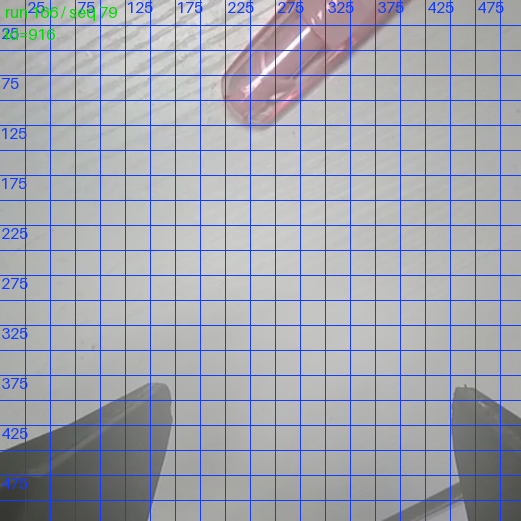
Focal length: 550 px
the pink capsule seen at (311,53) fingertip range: 0.115 meters
